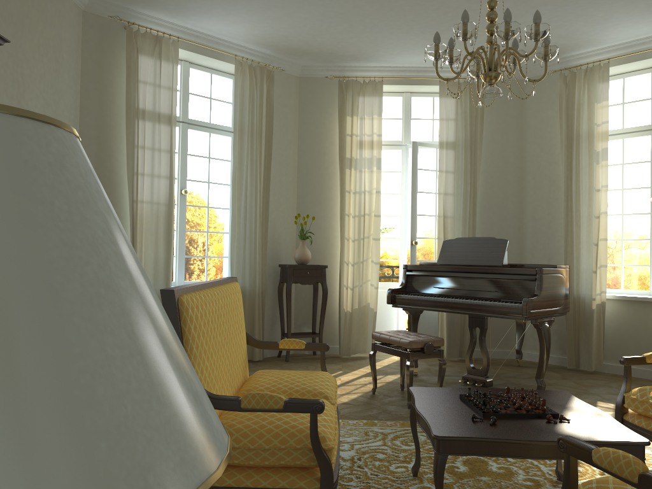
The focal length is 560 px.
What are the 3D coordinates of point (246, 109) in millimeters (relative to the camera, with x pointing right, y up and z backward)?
(-894, 1519, -6370)

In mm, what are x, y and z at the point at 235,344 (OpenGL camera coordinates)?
(-465, -518, -2914)

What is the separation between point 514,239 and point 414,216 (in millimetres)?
1272

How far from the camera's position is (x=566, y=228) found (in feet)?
21.0

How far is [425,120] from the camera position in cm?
742

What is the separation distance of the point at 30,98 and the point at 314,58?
3385mm

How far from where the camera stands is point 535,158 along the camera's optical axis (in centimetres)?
692

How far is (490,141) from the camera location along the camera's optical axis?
7.07 meters

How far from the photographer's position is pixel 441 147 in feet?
22.7

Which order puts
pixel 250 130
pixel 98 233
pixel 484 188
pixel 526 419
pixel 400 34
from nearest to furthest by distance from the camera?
pixel 98 233 → pixel 526 419 → pixel 400 34 → pixel 250 130 → pixel 484 188

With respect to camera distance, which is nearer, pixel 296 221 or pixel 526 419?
pixel 526 419

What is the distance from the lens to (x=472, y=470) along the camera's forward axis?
3255mm

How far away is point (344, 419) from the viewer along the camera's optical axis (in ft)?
13.9

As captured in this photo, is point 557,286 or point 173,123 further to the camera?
point 173,123

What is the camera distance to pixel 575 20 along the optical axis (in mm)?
5565

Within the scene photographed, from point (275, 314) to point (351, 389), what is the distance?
193cm

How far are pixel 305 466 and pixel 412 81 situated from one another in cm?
590

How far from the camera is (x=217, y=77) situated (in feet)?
22.0

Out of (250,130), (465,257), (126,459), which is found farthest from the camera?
(250,130)

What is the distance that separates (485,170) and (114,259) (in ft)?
23.5

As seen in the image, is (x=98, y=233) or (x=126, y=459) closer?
(x=126, y=459)

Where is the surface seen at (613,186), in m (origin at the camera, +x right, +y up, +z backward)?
(3.34, 0.67, -6.56)

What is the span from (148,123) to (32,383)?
5774 millimetres
